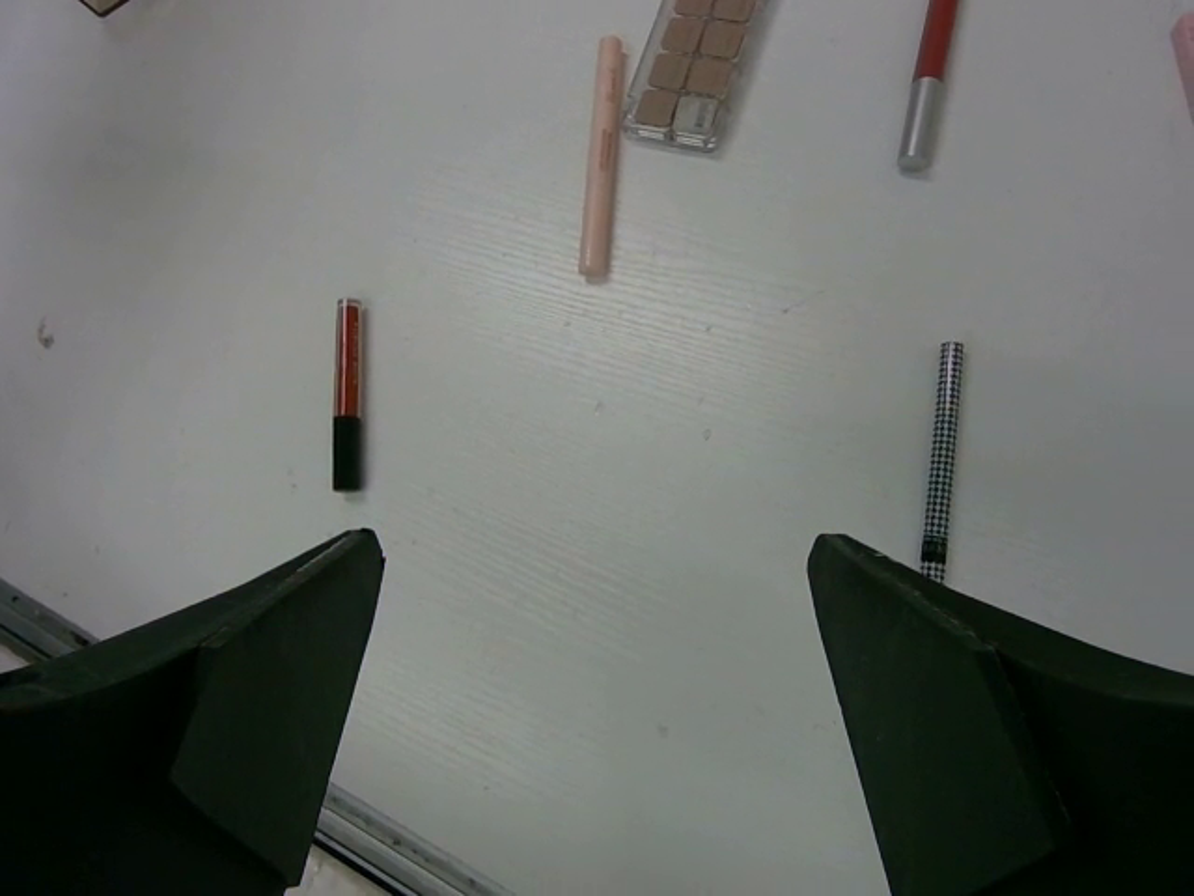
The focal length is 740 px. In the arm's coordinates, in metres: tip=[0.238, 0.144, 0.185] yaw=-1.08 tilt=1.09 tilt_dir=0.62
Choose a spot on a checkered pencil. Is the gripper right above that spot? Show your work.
Checkered pencil: pixel (935, 549)
Going straight down, the gripper lands at: (701, 580)
Error right in the picture ~ 0.096 m
Error up in the picture ~ 0.010 m
Picture right, in the arm's axes = (cos(yaw), sin(yaw)) = (cos(-1.08), sin(-1.08)) = (0.471, -0.882)
Picture up, in the arm's axes = (-sin(yaw), cos(yaw)) = (0.882, 0.471)
Move = error right * picture right + error up * picture up = 0.096 * (0.471, -0.882) + 0.010 * (0.882, 0.471) = (0.054, -0.080) m
Goal = tip + move = (0.238, 0.144) + (0.054, -0.080) = (0.292, 0.064) m
Distance to move = sqrt(0.054**2 + (-0.080)**2) = 0.097 m
Lined up (within 0.02 m)? 0.097 >= 0.02, so no
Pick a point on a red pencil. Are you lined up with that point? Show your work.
Red pencil: pixel (918, 140)
Going straight down, the gripper lands at: (701, 580)
Error right in the picture ~ 0.106 m
Error up in the picture ~ 0.190 m
Picture right, in the arm's axes = (cos(yaw), sin(yaw)) = (cos(-1.08), sin(-1.08)) = (0.471, -0.882)
Picture up, in the arm's axes = (-sin(yaw), cos(yaw)) = (0.882, 0.471)
Move = error right * picture right + error up * picture up = 0.106 * (0.471, -0.882) + 0.190 * (0.882, 0.471) = (0.218, -0.004) m
Goal = tip + move = (0.238, 0.144) + (0.218, -0.004) = (0.456, 0.140) m
Distance to move = sqrt(0.218**2 + (-0.004)**2) = 0.218 m
Lined up (within 0.02 m)? 0.218 >= 0.02, so no
